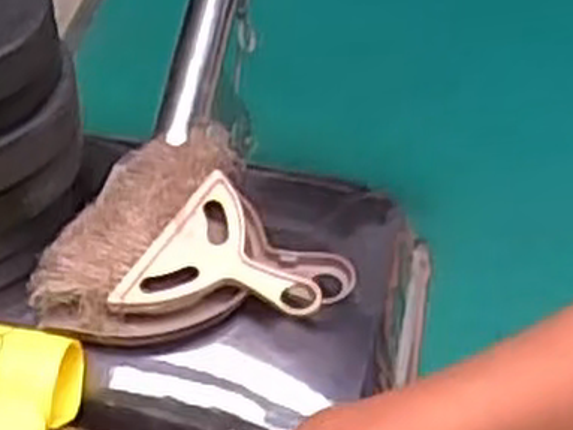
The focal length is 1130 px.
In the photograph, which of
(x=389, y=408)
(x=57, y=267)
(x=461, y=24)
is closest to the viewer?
(x=389, y=408)

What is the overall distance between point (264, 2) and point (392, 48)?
0.784 feet

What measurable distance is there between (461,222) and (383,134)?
7.58 inches

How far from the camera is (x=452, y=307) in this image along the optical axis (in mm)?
1747

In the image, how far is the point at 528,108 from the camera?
1750 millimetres

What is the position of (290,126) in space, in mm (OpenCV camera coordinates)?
(5, -123, 1599)

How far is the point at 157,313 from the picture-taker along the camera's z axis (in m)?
0.741

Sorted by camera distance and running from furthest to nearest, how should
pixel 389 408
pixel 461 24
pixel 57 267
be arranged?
pixel 461 24, pixel 57 267, pixel 389 408

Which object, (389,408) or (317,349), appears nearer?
(389,408)

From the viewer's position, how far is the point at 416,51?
163.5 centimetres

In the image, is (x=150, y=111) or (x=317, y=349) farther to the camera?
(x=150, y=111)

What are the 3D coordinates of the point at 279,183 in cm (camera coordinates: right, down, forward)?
(-0.7, -2.5, 89.6)

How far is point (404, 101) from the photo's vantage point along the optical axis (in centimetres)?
166.4

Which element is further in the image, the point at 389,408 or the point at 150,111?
the point at 150,111

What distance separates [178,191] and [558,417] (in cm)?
42.3

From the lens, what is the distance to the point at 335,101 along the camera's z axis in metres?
1.608

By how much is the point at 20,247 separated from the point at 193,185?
0.425 ft

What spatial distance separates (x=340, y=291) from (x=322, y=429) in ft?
1.188

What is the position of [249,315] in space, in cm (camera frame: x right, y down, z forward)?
(-2.5, 6.6, 74.9)

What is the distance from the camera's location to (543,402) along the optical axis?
40.6cm

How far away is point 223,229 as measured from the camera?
78.3 cm

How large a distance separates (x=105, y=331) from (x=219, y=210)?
0.122 meters

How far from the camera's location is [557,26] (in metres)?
1.760
